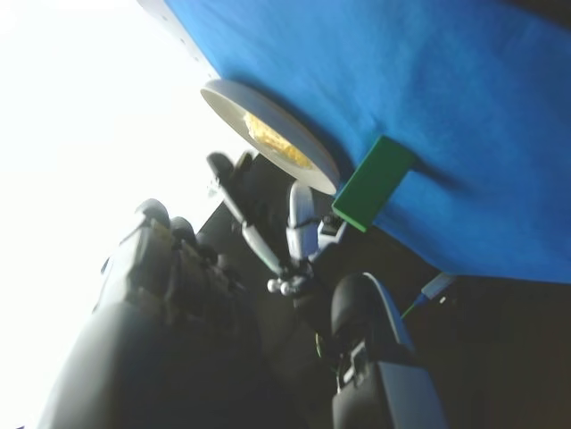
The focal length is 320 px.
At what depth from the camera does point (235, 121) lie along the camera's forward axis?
404 mm

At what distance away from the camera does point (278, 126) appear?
0.265 metres
